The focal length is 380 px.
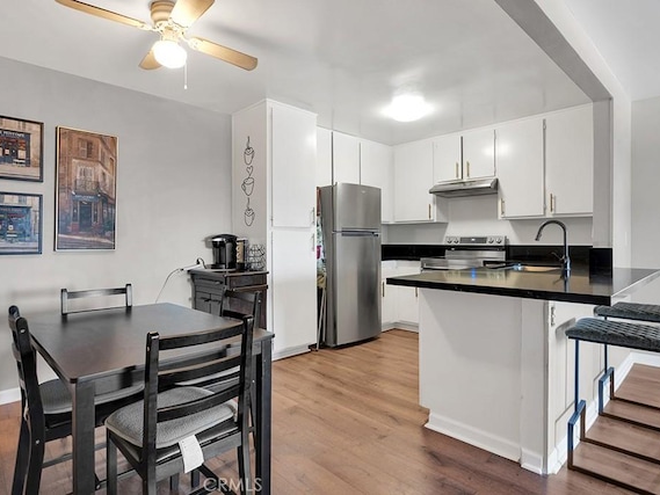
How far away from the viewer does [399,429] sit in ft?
7.49

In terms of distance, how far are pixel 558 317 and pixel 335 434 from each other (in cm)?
138

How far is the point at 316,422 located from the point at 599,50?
3.12m

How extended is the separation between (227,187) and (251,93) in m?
0.97

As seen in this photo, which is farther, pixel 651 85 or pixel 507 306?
pixel 651 85

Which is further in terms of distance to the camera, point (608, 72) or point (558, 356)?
point (608, 72)

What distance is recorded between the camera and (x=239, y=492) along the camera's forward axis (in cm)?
159

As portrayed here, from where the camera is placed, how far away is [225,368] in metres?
1.37

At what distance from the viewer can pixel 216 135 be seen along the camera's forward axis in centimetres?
383

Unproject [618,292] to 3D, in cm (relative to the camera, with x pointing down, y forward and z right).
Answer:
(18, 154, 116)

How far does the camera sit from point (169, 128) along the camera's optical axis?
351 cm

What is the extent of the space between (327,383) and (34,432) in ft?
6.56

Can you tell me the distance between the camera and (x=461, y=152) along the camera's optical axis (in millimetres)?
4543

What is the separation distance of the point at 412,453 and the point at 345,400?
767mm

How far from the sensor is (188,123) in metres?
3.63

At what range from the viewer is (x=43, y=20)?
2.26 metres

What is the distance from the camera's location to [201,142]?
12.2 ft

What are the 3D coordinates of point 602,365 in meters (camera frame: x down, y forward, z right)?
(0.82, 2.67, 1.90)

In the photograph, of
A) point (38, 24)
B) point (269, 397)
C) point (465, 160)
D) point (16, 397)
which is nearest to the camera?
point (269, 397)

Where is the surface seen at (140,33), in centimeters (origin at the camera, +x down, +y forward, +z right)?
(-133, 240, -117)

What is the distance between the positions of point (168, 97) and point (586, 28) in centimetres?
323

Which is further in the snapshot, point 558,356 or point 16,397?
point 16,397

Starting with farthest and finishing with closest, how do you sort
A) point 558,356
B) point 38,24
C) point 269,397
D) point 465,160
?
point 465,160 > point 38,24 > point 558,356 > point 269,397
